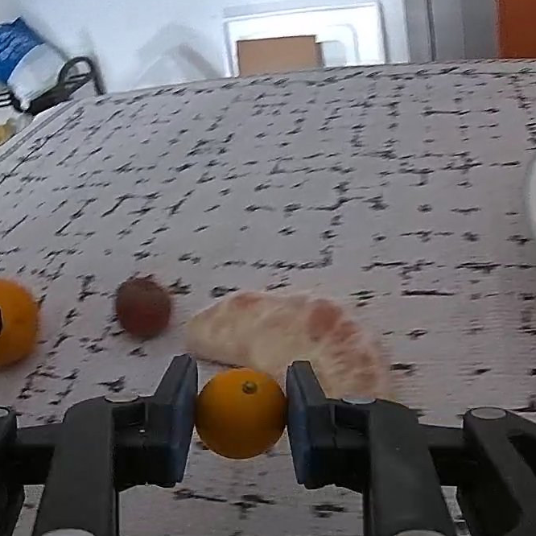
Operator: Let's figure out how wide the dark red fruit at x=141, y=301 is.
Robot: 2.4 centimetres, roughly.
